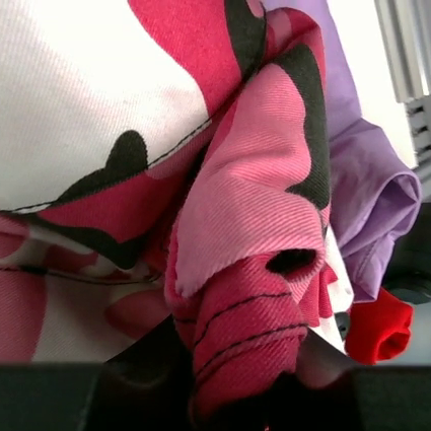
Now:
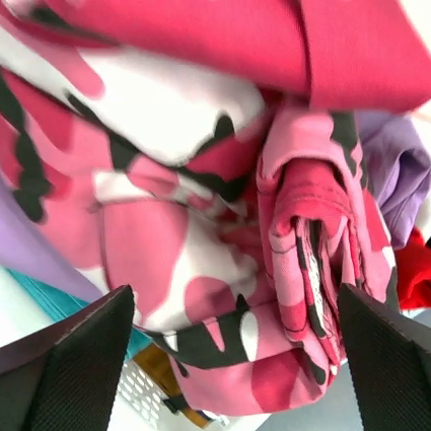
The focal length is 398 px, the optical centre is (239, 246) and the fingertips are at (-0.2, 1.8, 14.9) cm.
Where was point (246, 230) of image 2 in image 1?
[148, 296]
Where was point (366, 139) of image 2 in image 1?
[333, 152]
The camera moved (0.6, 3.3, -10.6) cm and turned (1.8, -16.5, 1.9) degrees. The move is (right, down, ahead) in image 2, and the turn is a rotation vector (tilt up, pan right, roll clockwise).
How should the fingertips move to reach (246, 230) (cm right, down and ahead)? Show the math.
In image 1: (148, 296)
Lens distortion: small
With the camera's turn undone = (148, 296) rotated by (-1.8, 16.5, -1.9) degrees = (266, 309)
Shift in y = 309 - 230 = 79 px
Pixels from centre = 309 - 246 = 63 px
Depth = (focal length × move down - pixels from centre × move ahead) / shift = (398 × 3.3 - 63 × (-10.6)) / 79 = (1313.4 - (-667.8)) / 79 = 1981.2 / 79 = 25.1 cm
Right of the camera = (x - centre x) × depth / focal length = (246 - 239) × 25.1 / 398 = 0.4 cm
Down from the camera = (y - centre y) × depth / focal length = (230 - 246) × 25.1 / 398 = -1.0 cm
Offset = (right, down, depth) - fingertips = (0.4, -1.0, 25.1) - (-0.2, 1.8, 14.9) = (0.6, -2.8, 10.2) cm
Would the fingertips close on that exact spot? no
